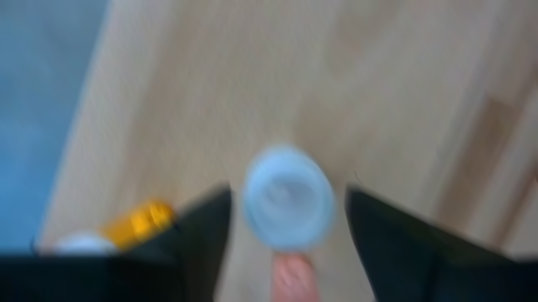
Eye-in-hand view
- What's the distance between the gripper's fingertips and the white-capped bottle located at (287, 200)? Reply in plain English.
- About 0.9 in.
